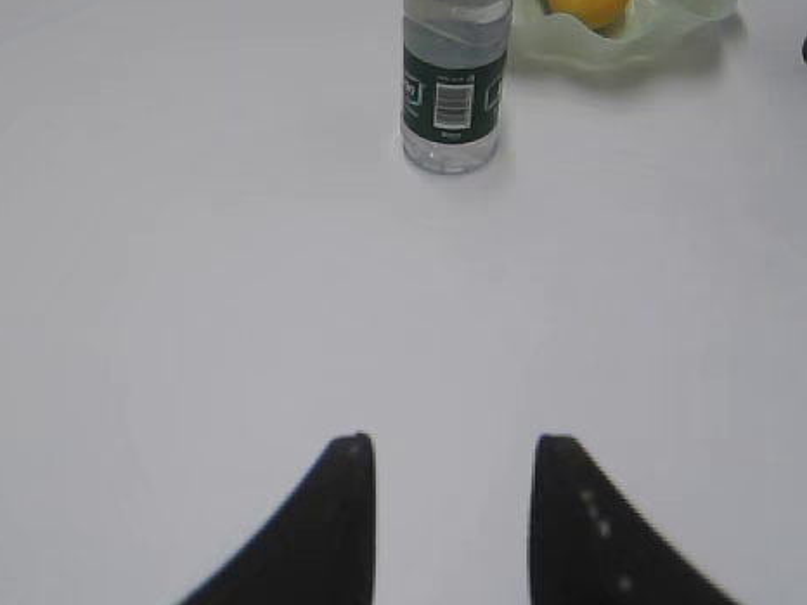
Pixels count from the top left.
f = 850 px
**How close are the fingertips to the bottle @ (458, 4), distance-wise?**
Around 355 mm.

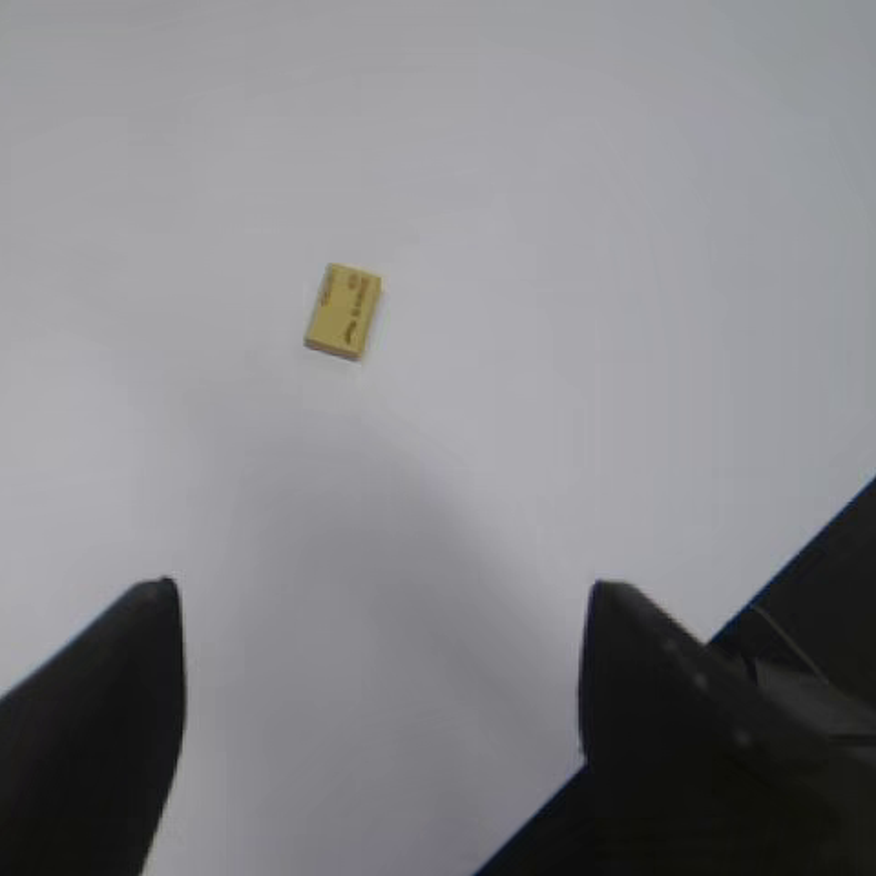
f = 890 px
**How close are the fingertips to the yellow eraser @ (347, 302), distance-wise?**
Around 220 mm.

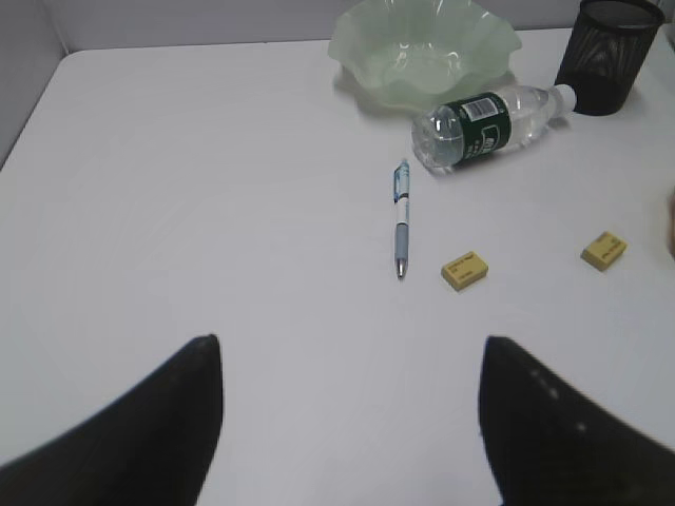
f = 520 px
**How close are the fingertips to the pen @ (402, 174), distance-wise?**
Around 400 mm.

